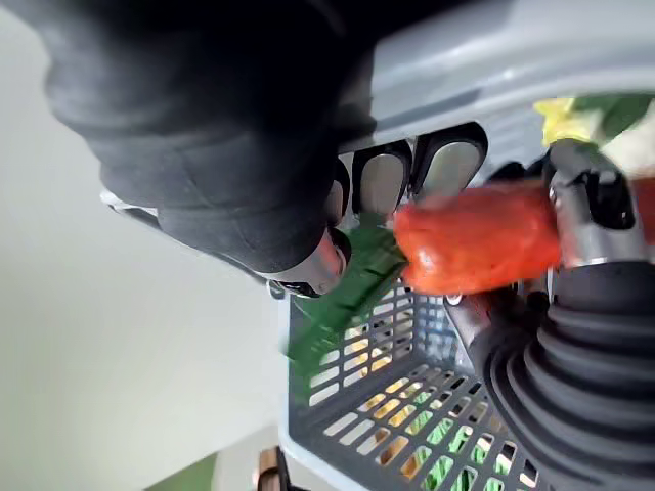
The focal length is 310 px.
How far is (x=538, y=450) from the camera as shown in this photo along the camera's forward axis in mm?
115

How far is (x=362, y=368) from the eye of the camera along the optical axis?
1.071 feet

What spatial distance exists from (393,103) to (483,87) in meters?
0.017

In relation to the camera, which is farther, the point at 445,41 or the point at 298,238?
the point at 298,238

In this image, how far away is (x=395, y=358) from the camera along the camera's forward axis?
361 mm

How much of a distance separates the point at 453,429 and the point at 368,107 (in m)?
0.286

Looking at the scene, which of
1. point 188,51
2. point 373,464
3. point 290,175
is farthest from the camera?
point 373,464

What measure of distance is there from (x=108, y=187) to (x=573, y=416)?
6.28 inches

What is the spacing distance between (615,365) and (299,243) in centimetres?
11.7

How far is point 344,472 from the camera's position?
0.778 ft

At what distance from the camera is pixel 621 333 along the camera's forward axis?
0.107m

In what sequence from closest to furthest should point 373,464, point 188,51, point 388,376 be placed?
1. point 188,51
2. point 373,464
3. point 388,376

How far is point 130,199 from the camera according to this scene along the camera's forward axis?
66 millimetres

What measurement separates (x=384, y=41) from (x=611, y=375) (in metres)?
0.129

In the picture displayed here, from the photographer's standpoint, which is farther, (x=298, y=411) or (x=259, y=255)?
(x=298, y=411)

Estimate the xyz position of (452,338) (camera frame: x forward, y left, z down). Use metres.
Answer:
(0.340, -0.147, 0.090)

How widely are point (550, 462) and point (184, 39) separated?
164 millimetres

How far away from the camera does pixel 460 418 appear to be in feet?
0.897

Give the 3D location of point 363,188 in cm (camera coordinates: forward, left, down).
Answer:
(10.0, -1.4, -2.2)

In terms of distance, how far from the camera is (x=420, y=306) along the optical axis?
14.49 inches

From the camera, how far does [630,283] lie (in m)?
0.109

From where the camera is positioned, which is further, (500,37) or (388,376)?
(388,376)

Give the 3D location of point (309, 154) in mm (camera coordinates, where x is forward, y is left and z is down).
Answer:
(62, 2, -20)
